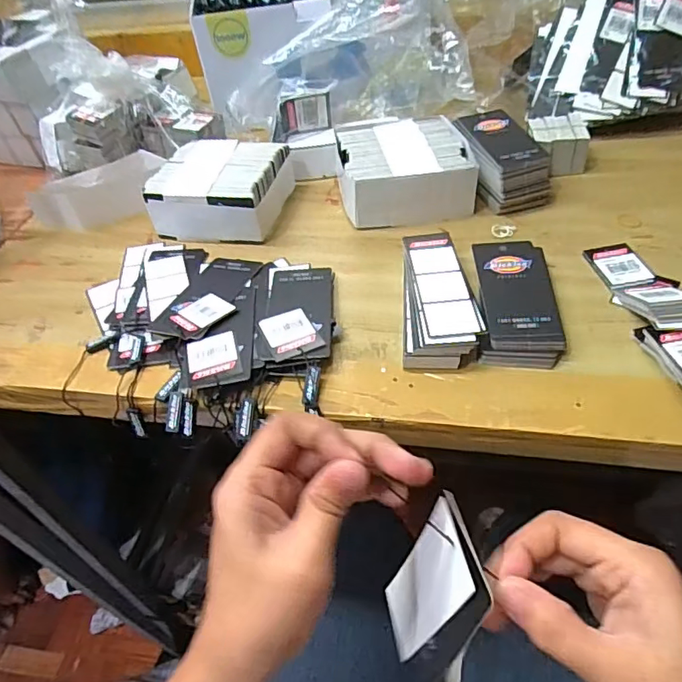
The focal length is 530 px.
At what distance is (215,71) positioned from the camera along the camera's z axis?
61.4 centimetres

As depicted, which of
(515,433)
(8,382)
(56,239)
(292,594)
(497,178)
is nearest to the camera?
(292,594)

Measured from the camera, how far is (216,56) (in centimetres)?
60.4

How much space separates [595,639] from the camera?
0.634ft

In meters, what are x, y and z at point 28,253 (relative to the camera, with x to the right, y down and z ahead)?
(-0.308, -0.086, 0.521)

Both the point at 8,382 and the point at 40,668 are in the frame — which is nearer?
the point at 8,382

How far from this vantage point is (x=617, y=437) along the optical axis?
0.324 m

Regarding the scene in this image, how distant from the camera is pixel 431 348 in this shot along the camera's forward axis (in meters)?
0.363

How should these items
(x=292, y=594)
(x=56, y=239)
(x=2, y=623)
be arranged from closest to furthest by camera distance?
1. (x=292, y=594)
2. (x=56, y=239)
3. (x=2, y=623)

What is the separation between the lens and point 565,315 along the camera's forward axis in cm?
39.8

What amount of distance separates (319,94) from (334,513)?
0.468 meters

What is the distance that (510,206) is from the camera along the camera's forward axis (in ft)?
1.596

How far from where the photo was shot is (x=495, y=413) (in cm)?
34.4

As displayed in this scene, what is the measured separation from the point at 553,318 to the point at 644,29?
0.384 metres

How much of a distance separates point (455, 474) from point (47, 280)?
0.649 meters

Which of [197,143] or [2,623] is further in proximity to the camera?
[2,623]

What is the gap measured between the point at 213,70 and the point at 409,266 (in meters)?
0.380

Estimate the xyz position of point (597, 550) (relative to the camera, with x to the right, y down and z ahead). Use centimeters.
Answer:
(10.2, 8.3, 20.9)

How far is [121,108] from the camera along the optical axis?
562mm

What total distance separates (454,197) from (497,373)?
0.196 m

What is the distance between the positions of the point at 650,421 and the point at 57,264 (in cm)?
51.3

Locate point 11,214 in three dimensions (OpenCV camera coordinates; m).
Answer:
(-0.373, -0.143, 0.598)

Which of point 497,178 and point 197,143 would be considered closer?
point 497,178
